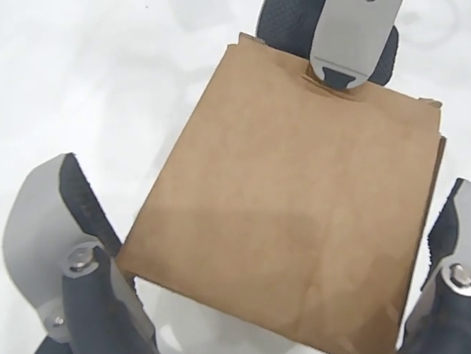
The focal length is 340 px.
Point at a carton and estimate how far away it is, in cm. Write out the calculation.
Position in the image: (298, 210)
Edges: (170, 154), (419, 240)
Size in pixels = sqrt((419 - 170)**2 + (240 - 154)**2) = 263 px
Real size ~ 8.0 cm
Depth = focal length * real size / size in pixels = 340 * 8.0 / 263 = 10.3 cm
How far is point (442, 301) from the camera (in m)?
0.074
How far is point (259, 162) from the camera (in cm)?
10.3
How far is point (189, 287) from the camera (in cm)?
8.8
